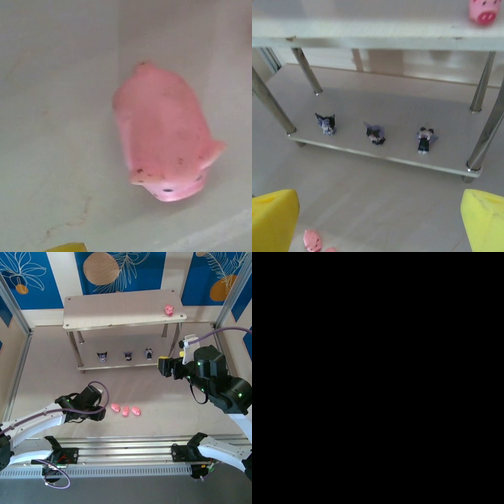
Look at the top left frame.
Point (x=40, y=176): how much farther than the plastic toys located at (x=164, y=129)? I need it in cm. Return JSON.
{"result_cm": 2.3}
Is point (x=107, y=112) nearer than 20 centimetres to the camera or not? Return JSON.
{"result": true}
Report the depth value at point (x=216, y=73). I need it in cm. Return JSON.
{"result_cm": 14.5}
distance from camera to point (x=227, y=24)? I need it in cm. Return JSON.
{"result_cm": 14.4}
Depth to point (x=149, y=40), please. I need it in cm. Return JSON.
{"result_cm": 14.4}
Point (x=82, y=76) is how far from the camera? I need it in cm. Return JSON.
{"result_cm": 14.4}
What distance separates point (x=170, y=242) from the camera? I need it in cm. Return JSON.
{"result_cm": 15.0}
